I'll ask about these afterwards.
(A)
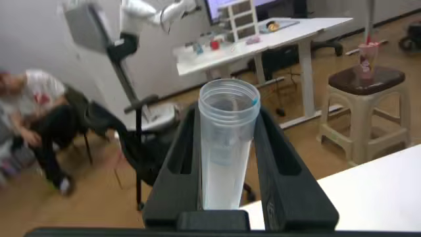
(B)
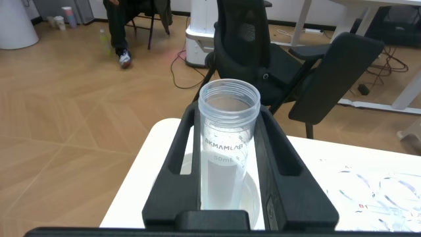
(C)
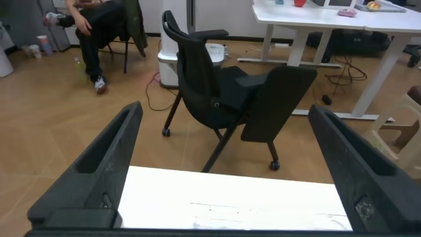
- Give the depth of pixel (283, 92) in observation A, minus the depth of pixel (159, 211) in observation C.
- 2.0m
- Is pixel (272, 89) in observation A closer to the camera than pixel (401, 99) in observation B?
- nope
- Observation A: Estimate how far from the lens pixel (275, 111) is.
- about 2.0m
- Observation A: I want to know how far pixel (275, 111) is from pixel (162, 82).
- about 1.7m
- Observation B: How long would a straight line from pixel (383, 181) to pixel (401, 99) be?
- about 1.7m
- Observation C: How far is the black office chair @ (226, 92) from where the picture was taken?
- about 1.0m
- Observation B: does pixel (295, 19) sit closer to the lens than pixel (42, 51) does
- nope
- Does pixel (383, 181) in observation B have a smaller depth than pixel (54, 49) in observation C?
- yep
